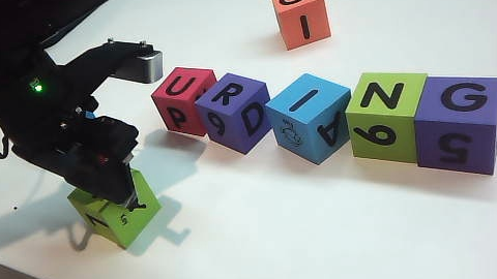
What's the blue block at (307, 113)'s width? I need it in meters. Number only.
0.079

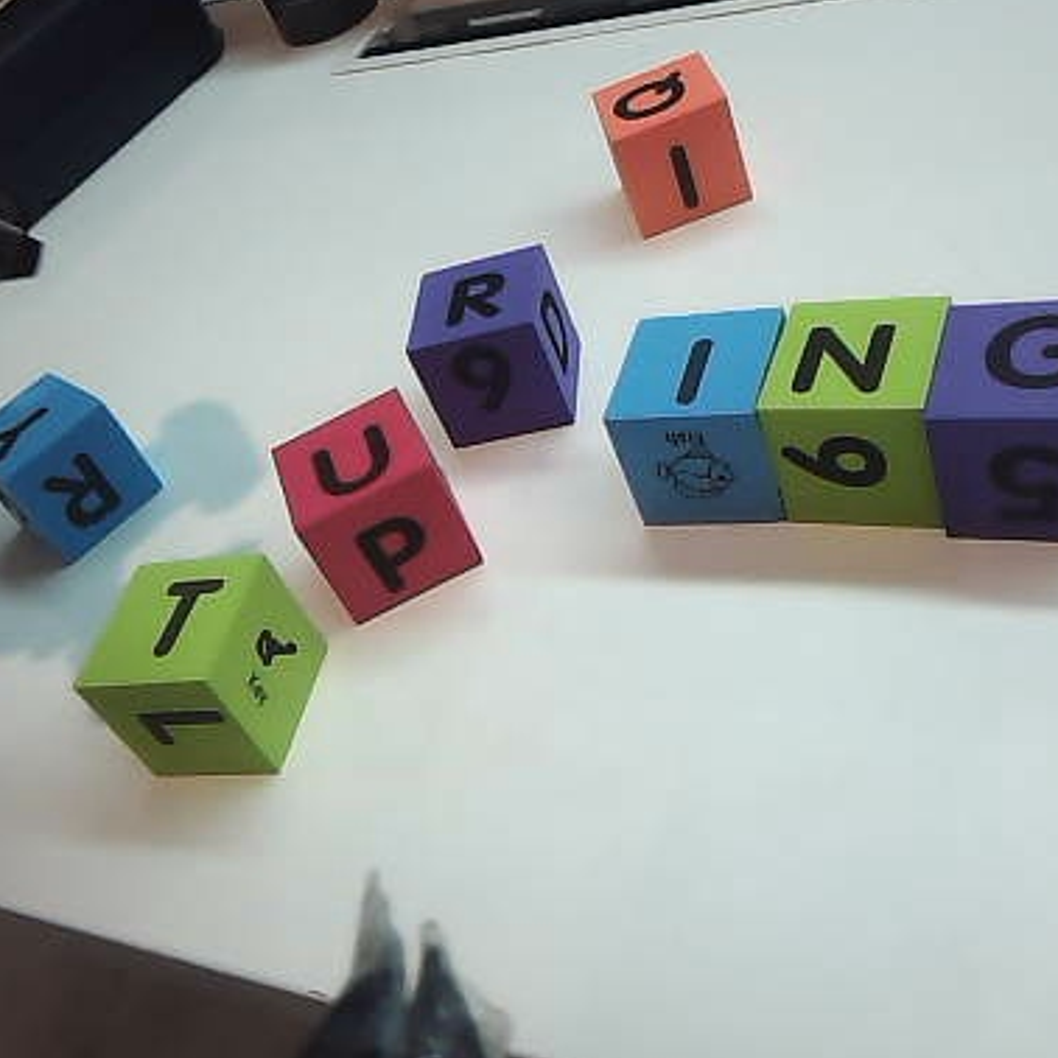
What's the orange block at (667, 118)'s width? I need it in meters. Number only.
0.051

